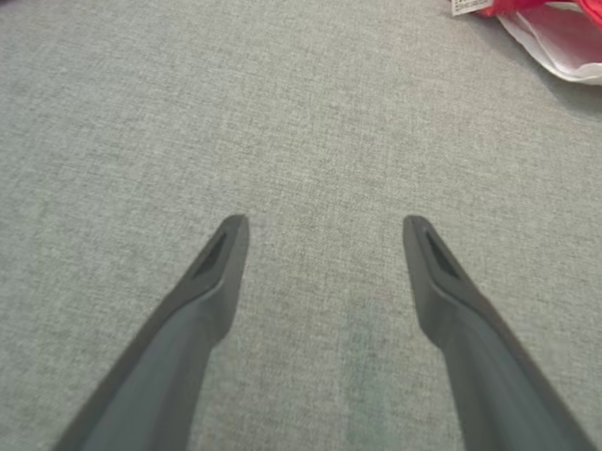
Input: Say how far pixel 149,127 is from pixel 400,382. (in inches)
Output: That's roughly 5.0 in.
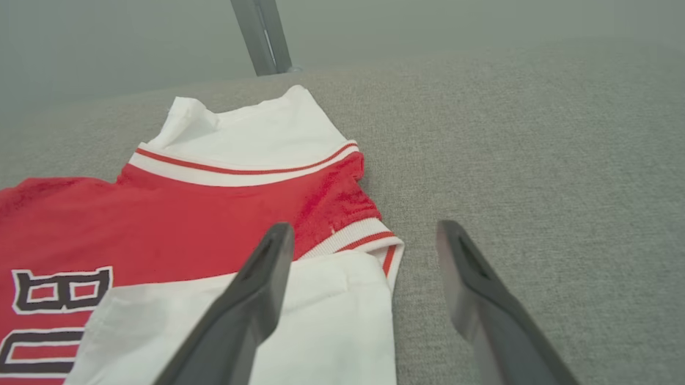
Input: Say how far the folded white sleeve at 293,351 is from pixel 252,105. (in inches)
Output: That's roughly 8.8 in.
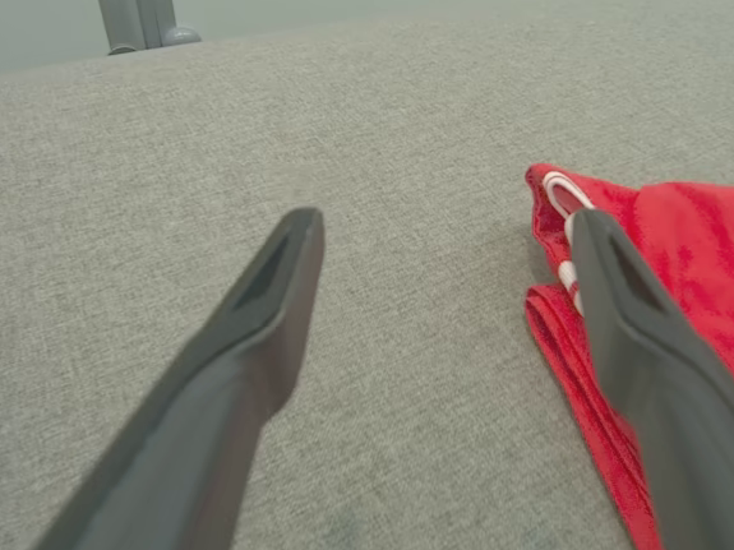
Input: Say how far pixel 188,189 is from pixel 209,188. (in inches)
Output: That's roughly 0.3 in.
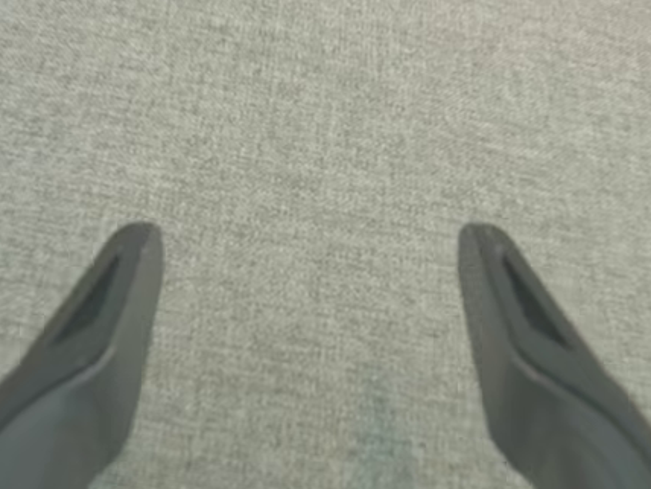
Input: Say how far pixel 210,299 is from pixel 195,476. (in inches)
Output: That's roughly 1.2 in.
